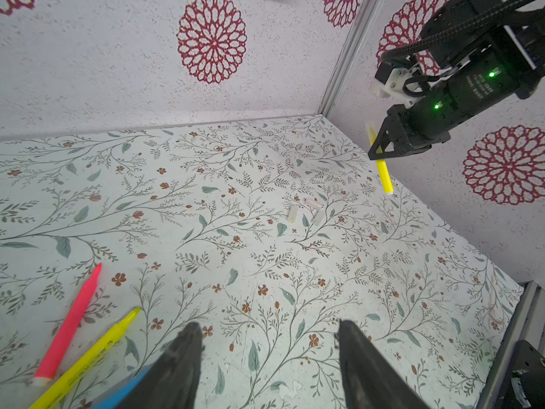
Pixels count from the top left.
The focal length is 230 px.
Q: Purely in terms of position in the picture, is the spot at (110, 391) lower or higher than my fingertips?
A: lower
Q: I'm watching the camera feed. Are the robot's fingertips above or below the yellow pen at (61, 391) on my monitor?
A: above
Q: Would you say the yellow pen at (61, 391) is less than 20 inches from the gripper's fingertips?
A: yes
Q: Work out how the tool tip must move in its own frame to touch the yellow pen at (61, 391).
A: 8.0 inches to the left, then 6.5 inches down, then 2.4 inches forward
